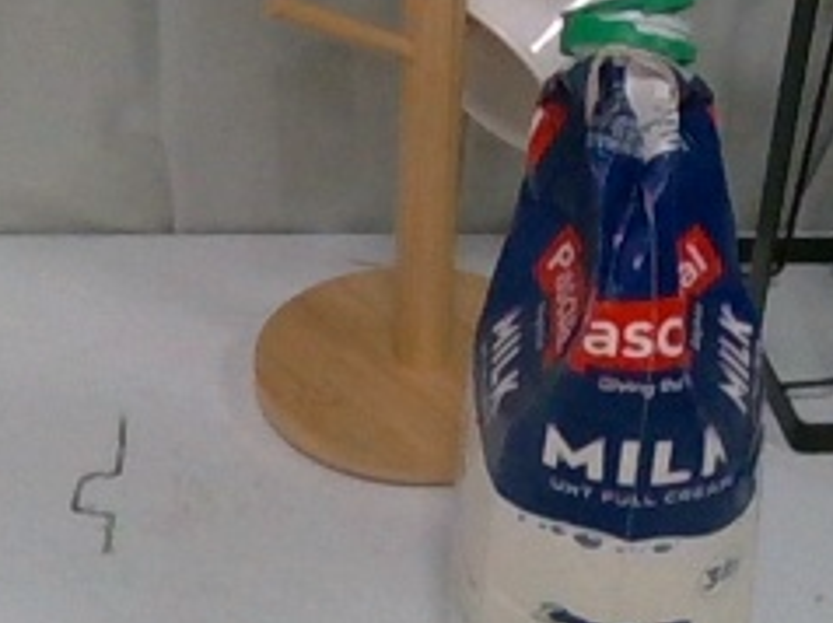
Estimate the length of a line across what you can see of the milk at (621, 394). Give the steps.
True size ~ 7.2 cm
Edges: (470, 387), (760, 401)
Apparent size = sqrt((760 - 470)**2 + (401 - 387)**2) = 290 px
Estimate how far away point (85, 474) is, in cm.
48.9
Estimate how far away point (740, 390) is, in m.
0.306
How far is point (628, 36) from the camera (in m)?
0.306
